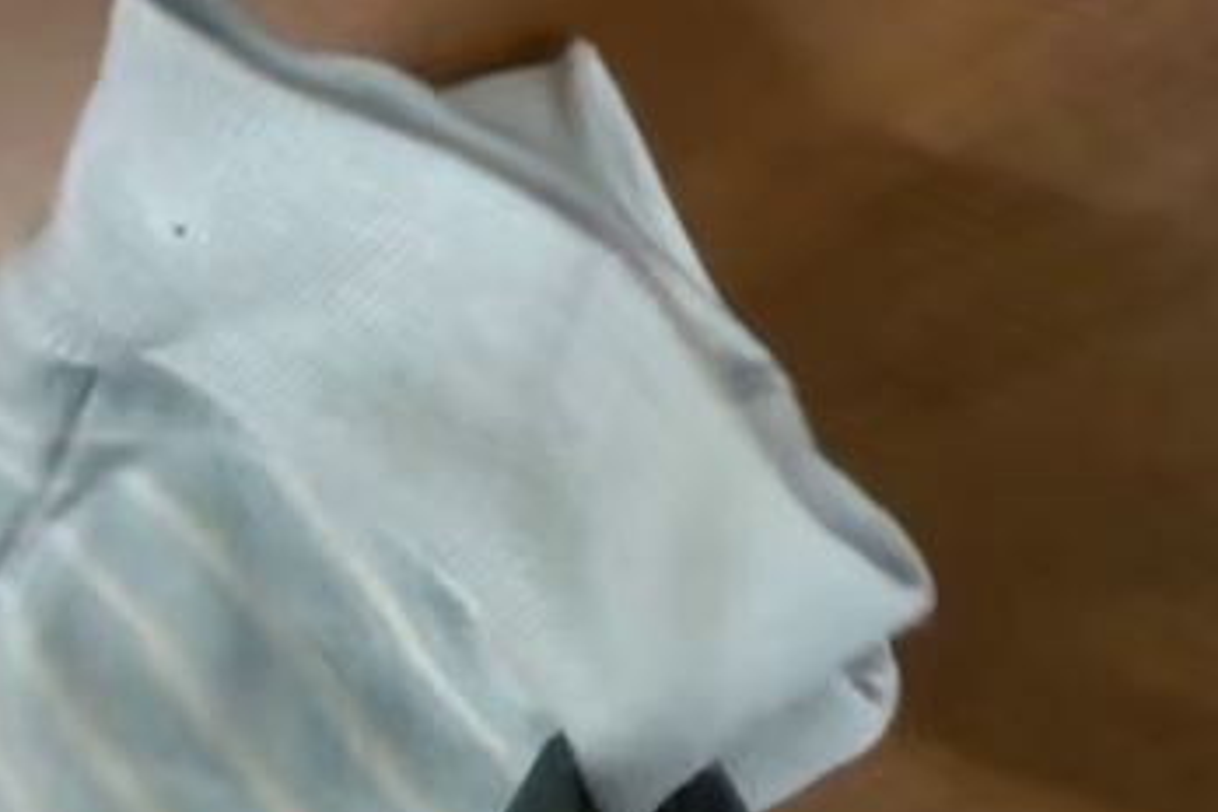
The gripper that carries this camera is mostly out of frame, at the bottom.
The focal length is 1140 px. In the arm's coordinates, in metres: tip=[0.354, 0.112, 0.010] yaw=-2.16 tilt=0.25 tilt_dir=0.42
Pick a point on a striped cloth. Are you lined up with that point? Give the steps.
Striped cloth: pixel (64, 673)
Going straight down, the gripper lands at: (688, 665)
Gap right in the image ≈ -0.070 m
Gap up in the image ≈ -0.010 m
Image right, in the arm's axes = (cos(yaw), sin(yaw)) = (cos(-2.16), sin(-2.16)) = (-0.556, -0.831)
Image up, in the arm's axes = (-sin(yaw), cos(yaw)) = (0.831, -0.556)
Move = gap right × image right + gap up × image up = -0.070 × (-0.556, -0.831) + (-0.010) × (0.831, -0.556) = (0.031, 0.064) m
New position = tip + move = (0.354, 0.112) + (0.031, 0.064) = (0.385, 0.176) m
Distance to move = √(0.031² + 0.064²) = 0.071 m
Lined up (within 0.02 m)? 0.071 ≥ 0.02, so no
